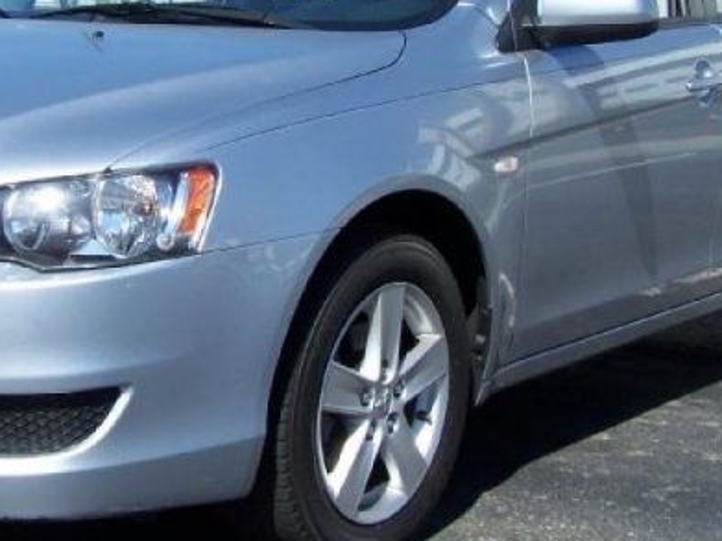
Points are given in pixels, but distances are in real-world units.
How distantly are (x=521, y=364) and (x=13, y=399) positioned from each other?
157cm

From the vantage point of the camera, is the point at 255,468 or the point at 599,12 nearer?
the point at 255,468

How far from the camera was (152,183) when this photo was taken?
3.26m

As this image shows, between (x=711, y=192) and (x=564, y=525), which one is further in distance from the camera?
(x=711, y=192)

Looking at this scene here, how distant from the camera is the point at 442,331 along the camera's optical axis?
397 cm

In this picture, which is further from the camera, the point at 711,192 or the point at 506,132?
the point at 711,192

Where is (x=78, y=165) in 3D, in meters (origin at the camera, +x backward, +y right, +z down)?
(-3.22, -0.55, -0.20)

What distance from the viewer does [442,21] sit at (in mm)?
4101

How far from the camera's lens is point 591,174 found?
14.5ft

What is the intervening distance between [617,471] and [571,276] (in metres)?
0.63

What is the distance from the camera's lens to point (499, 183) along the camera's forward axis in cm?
408

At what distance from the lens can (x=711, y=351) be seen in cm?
632

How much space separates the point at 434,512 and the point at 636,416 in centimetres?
124

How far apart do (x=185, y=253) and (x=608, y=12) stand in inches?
59.3

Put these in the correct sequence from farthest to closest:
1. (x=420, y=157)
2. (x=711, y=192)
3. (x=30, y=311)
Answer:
(x=711, y=192)
(x=420, y=157)
(x=30, y=311)

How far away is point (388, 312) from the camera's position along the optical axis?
380cm

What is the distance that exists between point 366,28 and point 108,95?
87 cm

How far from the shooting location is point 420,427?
157 inches

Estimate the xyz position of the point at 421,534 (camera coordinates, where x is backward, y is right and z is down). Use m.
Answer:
(-4.11, 0.14, 0.63)

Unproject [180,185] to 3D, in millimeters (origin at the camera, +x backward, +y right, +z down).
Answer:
(-3289, -356, -167)

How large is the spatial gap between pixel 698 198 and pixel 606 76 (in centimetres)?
63

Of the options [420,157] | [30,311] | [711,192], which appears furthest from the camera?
[711,192]

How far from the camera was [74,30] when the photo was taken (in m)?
4.11
